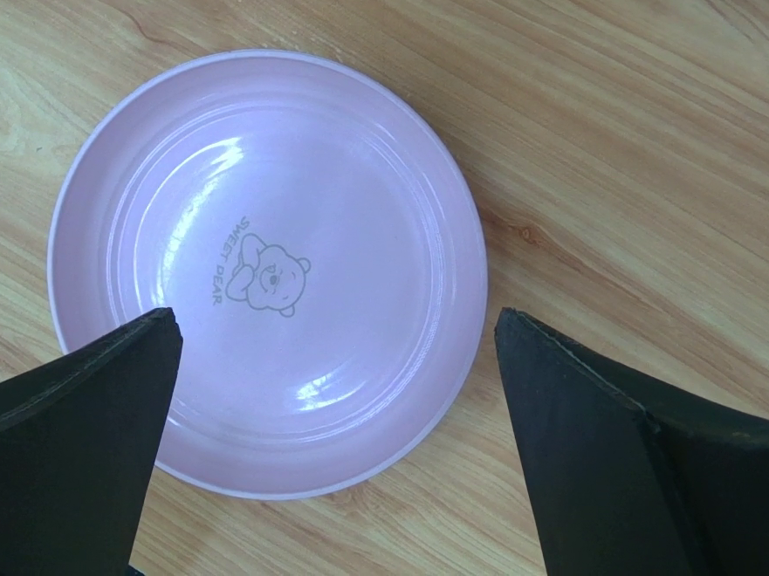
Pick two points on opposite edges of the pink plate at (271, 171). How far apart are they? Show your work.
Actual size ~ 19.9 cm
Edge pixels: (129, 96), (415, 446)
Size in pixels = sqrt((415 - 129)**2 + (446 - 96)**2) = 452 px
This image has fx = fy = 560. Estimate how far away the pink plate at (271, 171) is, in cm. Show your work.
Distance from the camera = focal length * actual size / size in pixels = 560 * 19.9 / 452 = 24.7 cm
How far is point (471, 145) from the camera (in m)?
0.256
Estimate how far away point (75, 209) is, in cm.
25.9
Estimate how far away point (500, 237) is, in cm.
25.8
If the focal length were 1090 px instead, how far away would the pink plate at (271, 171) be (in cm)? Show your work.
Distance from the camera = focal length * actual size / size in pixels = 1090 * 19.9 / 452 = 48.0 cm
